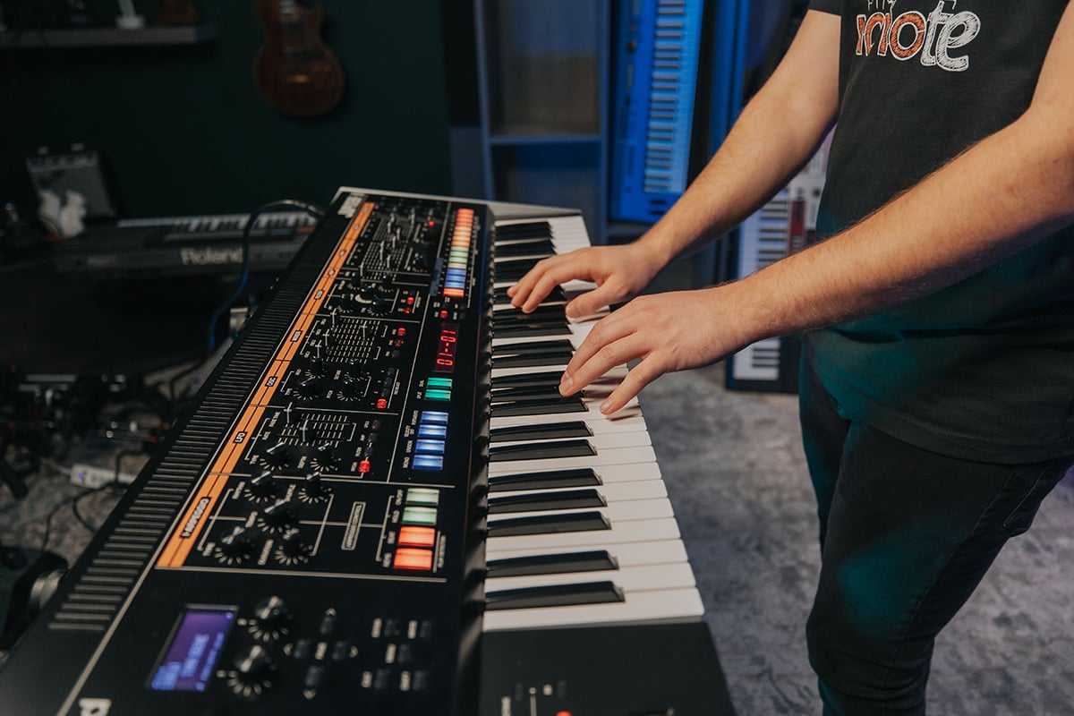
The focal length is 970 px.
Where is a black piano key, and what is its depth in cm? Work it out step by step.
Position in the image: (554, 596)
Endpoints: (484, 600), (622, 592)
Span in the image = √((622 − 484)² + (600 − 592)²) = 138 px
Actual span ≈ 9.0 cm
Depth = focal length × actual span / span in the image = 970 × 9.0 / 138 = 63.3 cm
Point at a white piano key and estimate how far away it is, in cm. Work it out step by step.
Position in the image: (602, 613)
Endpoints: (482, 626), (699, 602)
Span in the image = √((699 − 482)² + (626 − 602)²) = 218 px
Actual span ≈ 14.0 cm
Depth = focal length × actual span / span in the image = 970 × 14.0 / 218 = 62.3 cm
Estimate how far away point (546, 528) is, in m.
0.678
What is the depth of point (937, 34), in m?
0.734
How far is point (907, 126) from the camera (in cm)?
76.5
